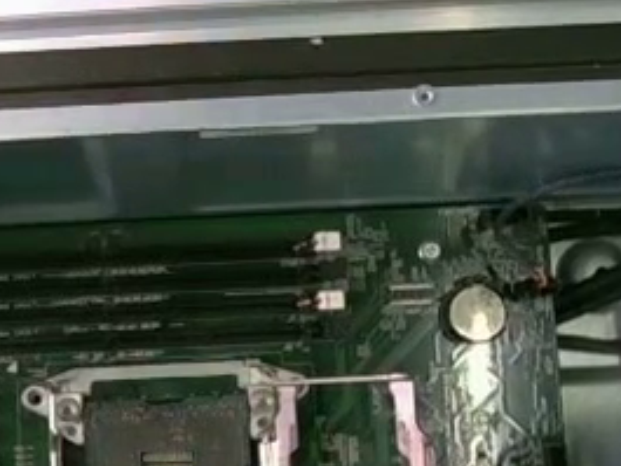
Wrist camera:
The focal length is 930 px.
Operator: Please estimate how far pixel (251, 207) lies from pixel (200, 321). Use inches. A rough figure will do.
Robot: Roughly 2 in in a straight line.
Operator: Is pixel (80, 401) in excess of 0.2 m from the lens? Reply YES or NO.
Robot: YES
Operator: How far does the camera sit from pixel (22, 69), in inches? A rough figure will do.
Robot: I'd estimate 7 in.
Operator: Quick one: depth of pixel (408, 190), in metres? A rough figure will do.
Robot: Around 0.33 m.
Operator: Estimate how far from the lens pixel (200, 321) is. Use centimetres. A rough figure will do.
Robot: 33 cm from the camera.
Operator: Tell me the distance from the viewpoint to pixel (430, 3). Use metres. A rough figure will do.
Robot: Maybe 0.39 m.
